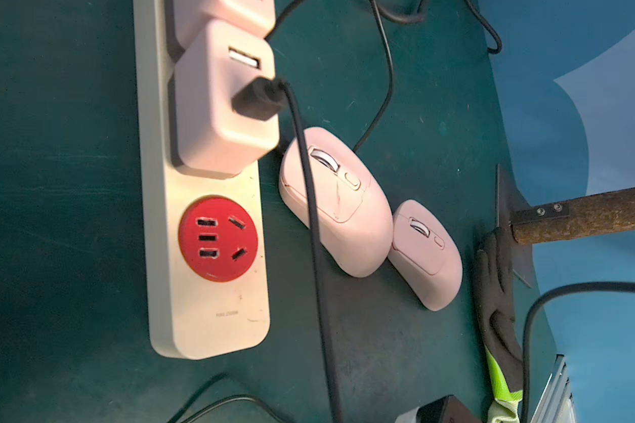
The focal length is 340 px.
Question: Where, left or right, would the pink charger block located at (220,104) be in a top-bottom flipped copy of the picture?
Answer: Left

Question: Would the red socket have a smaller row number than the pink charger block located at (220,104) in an image array where row 0 is the top?
Answer: No

Question: Ranked by vertical place in the image, with rank 1 nearest the top edge, which of the pink charger block located at (220,104) or the red socket has the lower-numbered rank?
Answer: The pink charger block

Question: Taking max over x of the image's centre point and the pink charger block located at (220,104), which would be picked, the object or the centre?
Answer: The centre

Question: Could the robot's hand less easily wrap fully around the USB plug than around the red socket?
Answer: No

Question: Would making a life-size cutout of the red socket as large as the USB plug really is require scaling it up?
Answer: No

